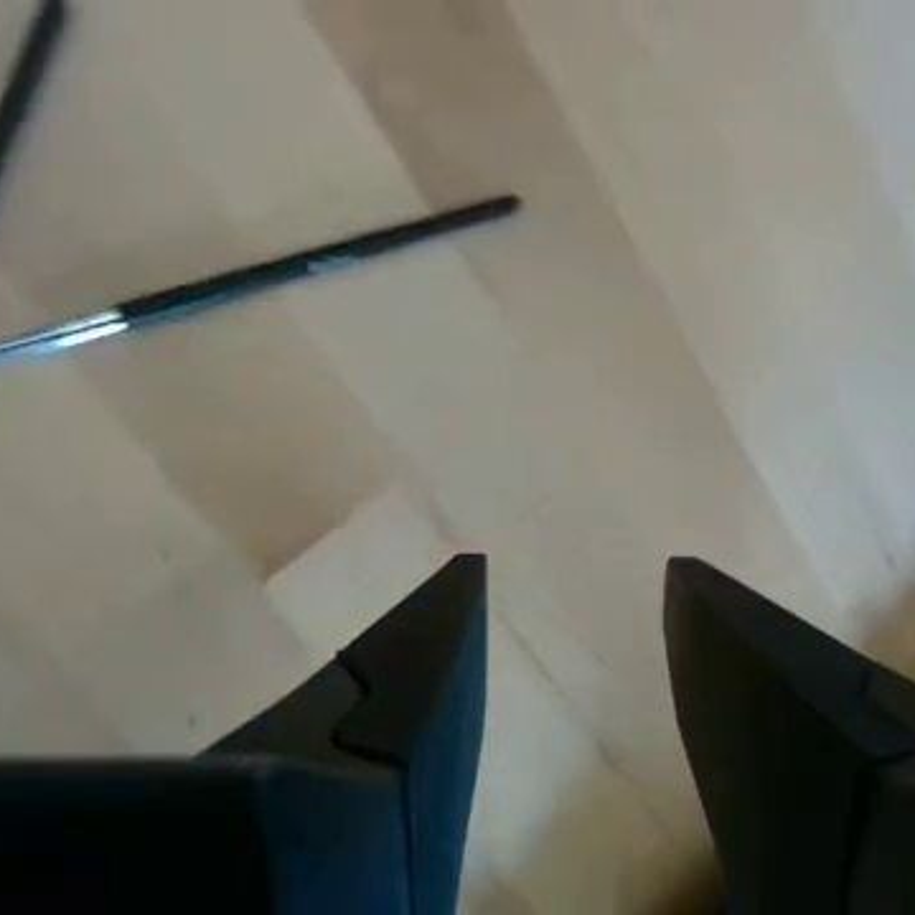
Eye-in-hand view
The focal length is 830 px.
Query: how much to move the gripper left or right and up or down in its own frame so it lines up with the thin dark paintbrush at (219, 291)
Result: It's 7.9 cm left and 2.2 cm up in the gripper's frame.
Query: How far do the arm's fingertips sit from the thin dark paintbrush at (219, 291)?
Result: 13.0 cm in a straight line.
